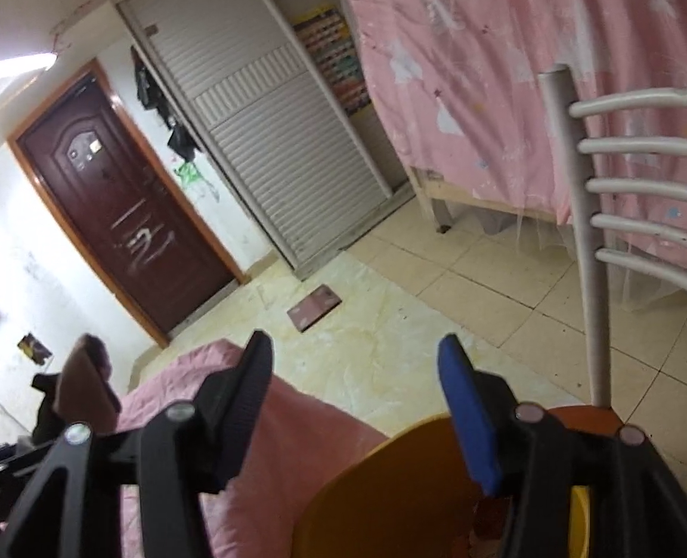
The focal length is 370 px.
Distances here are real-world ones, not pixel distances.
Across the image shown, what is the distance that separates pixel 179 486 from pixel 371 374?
1.31m

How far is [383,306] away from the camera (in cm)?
161.0

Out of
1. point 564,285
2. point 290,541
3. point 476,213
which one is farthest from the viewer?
point 476,213

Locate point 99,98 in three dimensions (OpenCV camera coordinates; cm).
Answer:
(-178.8, -126.6, 199.3)

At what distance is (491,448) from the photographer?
7.2 centimetres

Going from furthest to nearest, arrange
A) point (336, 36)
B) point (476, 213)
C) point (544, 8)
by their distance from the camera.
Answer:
1. point (336, 36)
2. point (476, 213)
3. point (544, 8)

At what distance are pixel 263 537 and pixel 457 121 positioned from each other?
1251 millimetres

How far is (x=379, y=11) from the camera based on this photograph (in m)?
1.14

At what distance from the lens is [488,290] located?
1.31m

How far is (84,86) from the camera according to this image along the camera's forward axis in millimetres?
1882

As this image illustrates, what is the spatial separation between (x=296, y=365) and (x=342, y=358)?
246 mm

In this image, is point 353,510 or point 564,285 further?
point 564,285

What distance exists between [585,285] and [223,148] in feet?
6.15

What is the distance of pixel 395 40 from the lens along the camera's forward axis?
117.1 centimetres

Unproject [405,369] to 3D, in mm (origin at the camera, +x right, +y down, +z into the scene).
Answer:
(214, 318, 1251)

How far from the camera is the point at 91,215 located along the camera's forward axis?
219.7 centimetres

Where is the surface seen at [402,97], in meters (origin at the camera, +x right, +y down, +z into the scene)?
(0.235, -0.722, 1.326)

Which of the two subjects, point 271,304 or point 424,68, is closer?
point 424,68

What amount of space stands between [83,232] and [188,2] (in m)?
1.74

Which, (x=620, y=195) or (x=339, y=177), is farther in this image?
(x=339, y=177)

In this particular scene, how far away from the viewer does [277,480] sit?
270 millimetres

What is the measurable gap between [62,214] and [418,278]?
2.44 meters

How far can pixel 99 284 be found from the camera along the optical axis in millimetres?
2294
